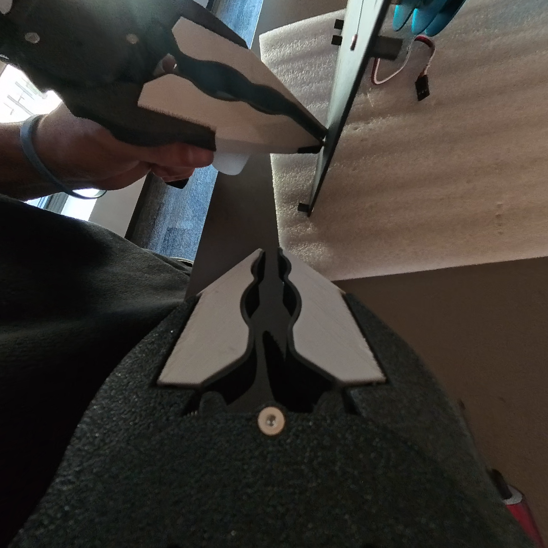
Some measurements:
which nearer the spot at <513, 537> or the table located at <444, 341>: spot at <513, 537>
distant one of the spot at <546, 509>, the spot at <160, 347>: spot at <546, 509>
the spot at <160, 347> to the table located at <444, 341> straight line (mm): 153
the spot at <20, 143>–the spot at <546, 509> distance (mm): 382
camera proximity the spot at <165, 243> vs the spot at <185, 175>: spot at <185, 175>
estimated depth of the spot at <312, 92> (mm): 209
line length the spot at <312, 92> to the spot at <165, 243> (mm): 1555
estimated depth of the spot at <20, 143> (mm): 168
